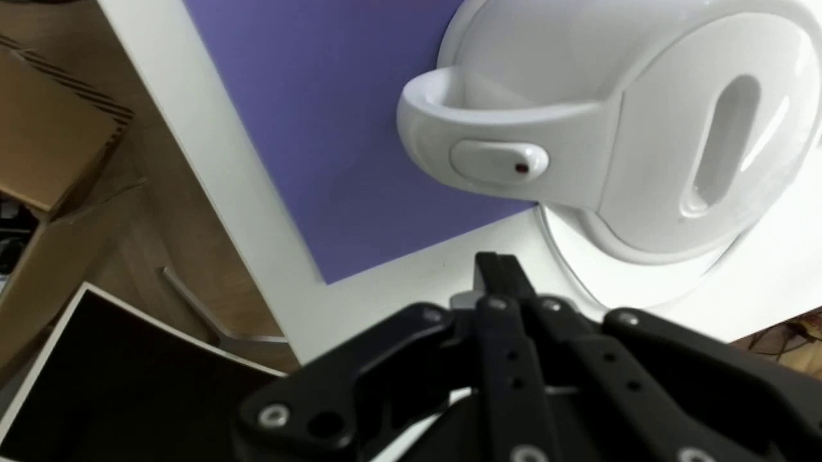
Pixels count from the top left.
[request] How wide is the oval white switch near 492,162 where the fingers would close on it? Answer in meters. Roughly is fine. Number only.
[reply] 0.02
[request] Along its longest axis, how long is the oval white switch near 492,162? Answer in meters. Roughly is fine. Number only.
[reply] 0.04
